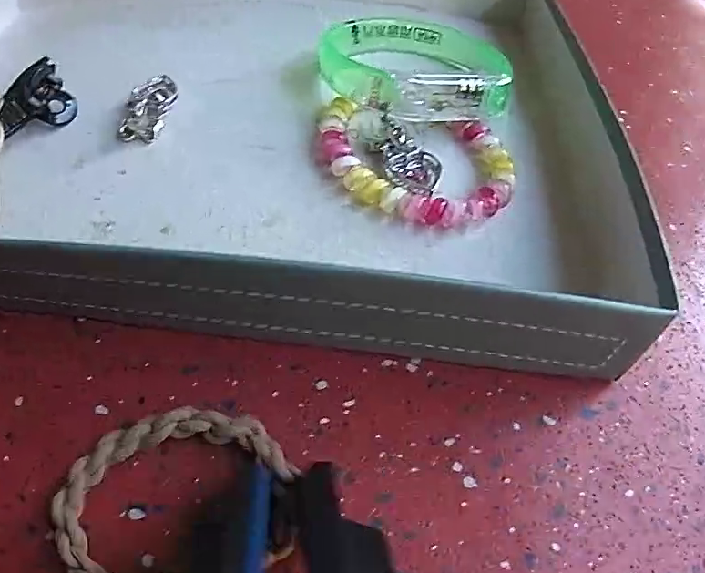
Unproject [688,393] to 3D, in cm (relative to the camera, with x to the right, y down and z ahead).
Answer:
(10.7, 3.0, 15.2)

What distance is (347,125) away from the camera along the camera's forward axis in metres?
0.193

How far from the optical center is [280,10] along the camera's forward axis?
0.249 m

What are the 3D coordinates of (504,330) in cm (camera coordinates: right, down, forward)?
(3.7, 1.0, 13.2)

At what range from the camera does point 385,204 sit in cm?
16.8

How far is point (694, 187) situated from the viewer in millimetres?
213

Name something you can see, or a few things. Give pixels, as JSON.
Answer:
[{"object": "tan braided rope bracelet", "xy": [112, 466]}]

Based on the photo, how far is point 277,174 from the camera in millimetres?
179

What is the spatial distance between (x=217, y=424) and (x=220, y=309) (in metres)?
0.028

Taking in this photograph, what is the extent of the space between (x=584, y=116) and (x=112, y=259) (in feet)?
0.539

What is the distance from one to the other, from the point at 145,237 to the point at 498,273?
0.106 meters

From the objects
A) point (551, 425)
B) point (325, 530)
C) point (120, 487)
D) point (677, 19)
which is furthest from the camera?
point (677, 19)

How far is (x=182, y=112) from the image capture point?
0.642 feet

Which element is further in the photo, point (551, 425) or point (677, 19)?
point (677, 19)

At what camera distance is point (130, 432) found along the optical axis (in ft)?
0.409

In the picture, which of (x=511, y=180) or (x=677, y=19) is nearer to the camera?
(x=511, y=180)

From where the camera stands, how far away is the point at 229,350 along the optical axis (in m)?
0.145
